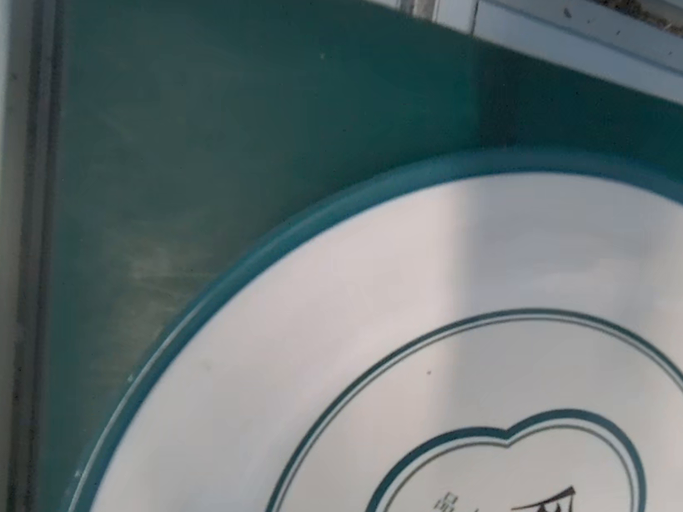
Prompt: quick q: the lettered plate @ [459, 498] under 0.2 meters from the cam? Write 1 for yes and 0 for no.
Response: 1

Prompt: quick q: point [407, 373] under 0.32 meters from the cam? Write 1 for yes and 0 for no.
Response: 1

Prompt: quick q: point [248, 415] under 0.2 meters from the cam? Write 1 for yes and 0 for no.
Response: 1

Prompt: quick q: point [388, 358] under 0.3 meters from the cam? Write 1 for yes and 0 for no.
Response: 1

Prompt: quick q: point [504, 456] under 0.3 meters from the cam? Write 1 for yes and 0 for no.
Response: 1

